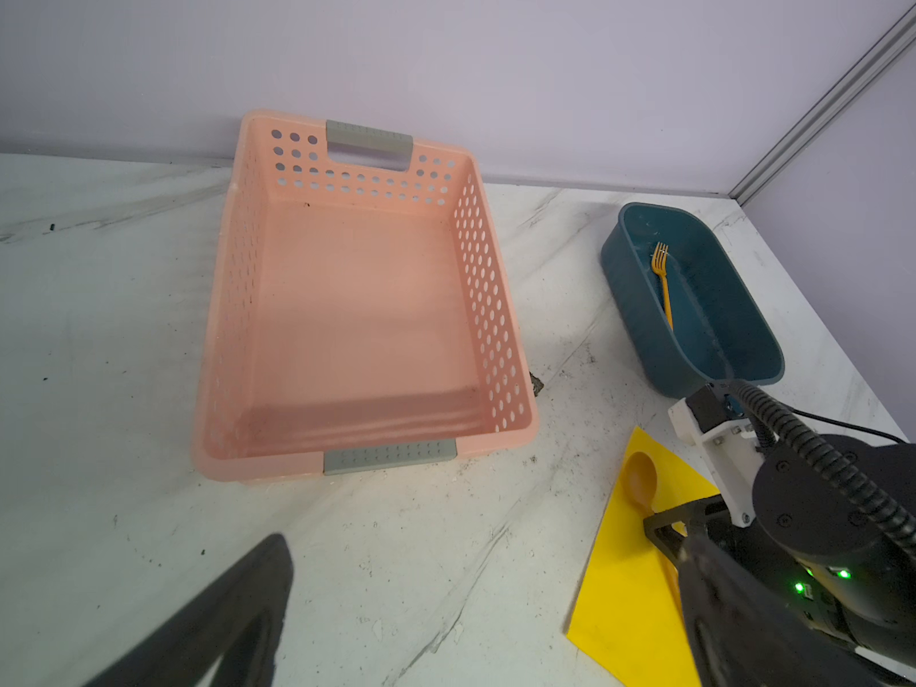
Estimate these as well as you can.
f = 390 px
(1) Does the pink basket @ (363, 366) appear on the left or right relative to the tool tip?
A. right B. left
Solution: B.
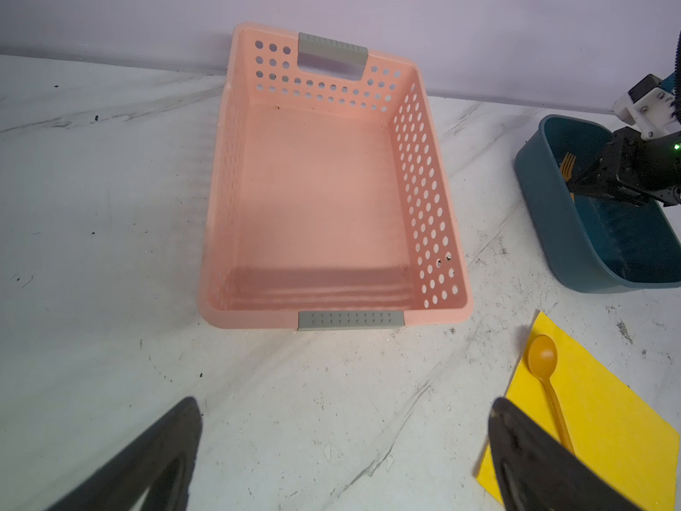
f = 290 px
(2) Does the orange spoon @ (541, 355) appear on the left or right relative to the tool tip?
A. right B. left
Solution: A.
